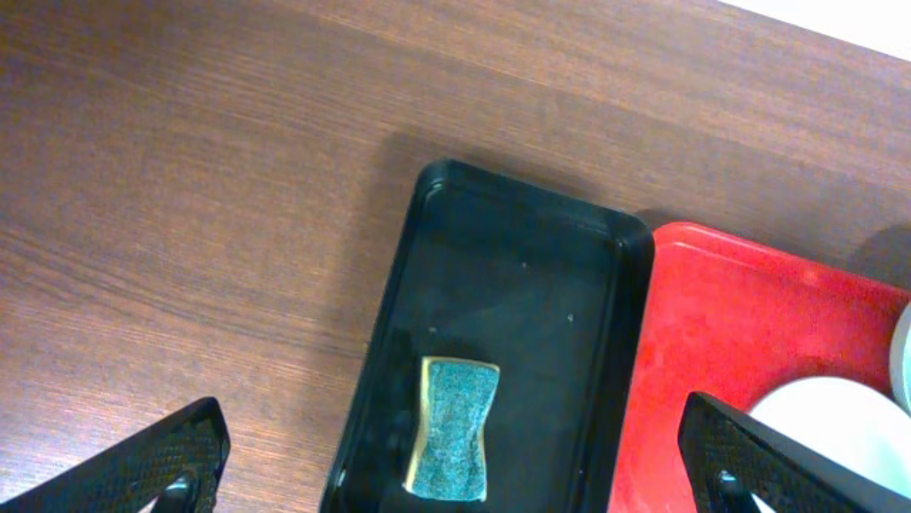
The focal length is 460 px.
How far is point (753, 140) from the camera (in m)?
0.43
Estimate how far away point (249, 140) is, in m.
0.36
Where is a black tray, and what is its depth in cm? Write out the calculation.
Position in the image: (517, 287)
Edges: (374, 332), (624, 407)
Apparent size = sqrt((624 - 374)^2 + (407 - 332)^2) = 261 px
Actual size ≈ 18.9 cm
Depth = focal length * actual size / apparent size = 460 * 18.9 / 261 = 33.3 cm
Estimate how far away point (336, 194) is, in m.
0.36
